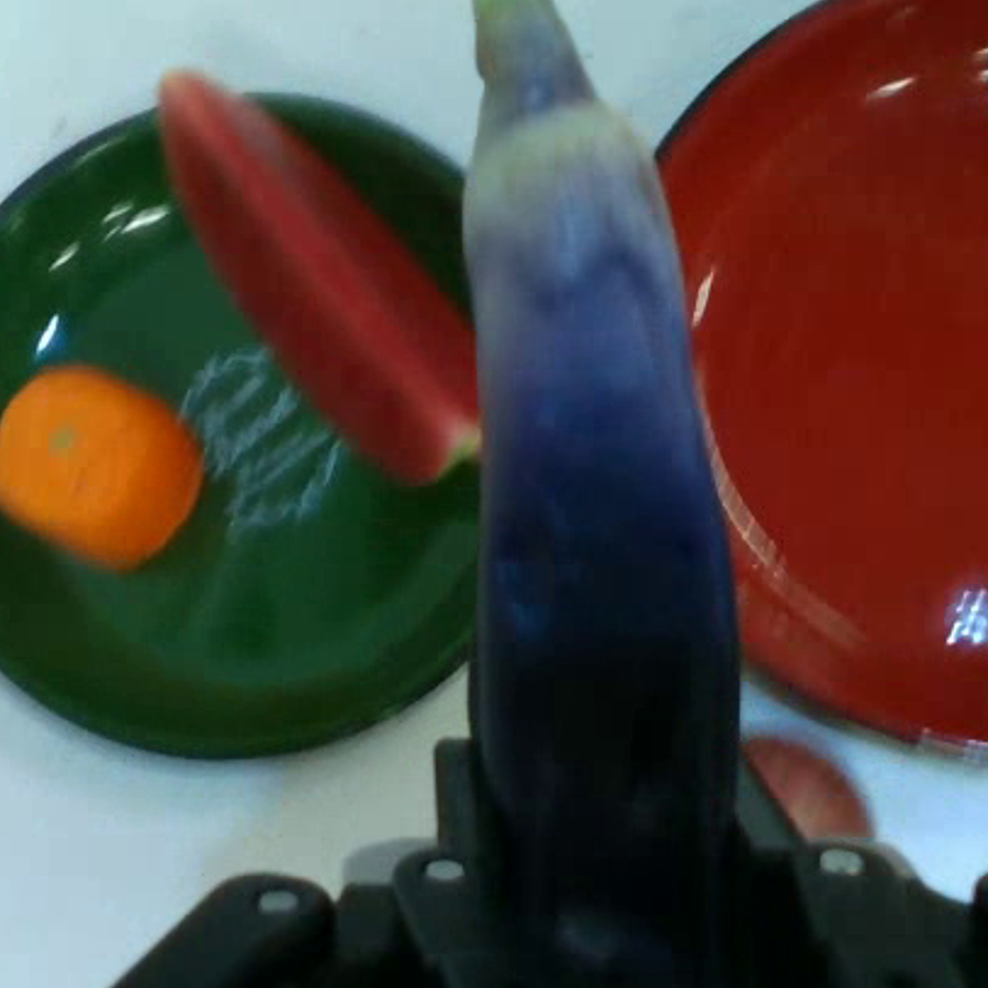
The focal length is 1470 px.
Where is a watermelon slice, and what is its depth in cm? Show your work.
Location: (366, 334)
Endpoints: (161, 90), (468, 455)
Apparent size = √((468 − 161)² + (455 − 90)²) = 477 px
True size ≈ 14.0 cm
Distance = focal length × true size ÷ apparent size = 1470 × 14.0 ÷ 477 = 43.1 cm
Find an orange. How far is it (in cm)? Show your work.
Location: (96, 466)
Endpoints: (3, 417), (189, 513)
Apparent size = √((189 − 3)² + (513 − 417)²) = 209 px
True size ≈ 6.7 cm
Distance = focal length × true size ÷ apparent size = 1470 × 6.7 ÷ 209 = 47.1 cm
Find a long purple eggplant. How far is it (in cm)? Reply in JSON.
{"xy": [604, 697], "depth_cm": 14.6}
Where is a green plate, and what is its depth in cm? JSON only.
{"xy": [302, 612], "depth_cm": 47.9}
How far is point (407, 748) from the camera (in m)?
0.472
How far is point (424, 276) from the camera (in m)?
0.467
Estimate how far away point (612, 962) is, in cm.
15.2
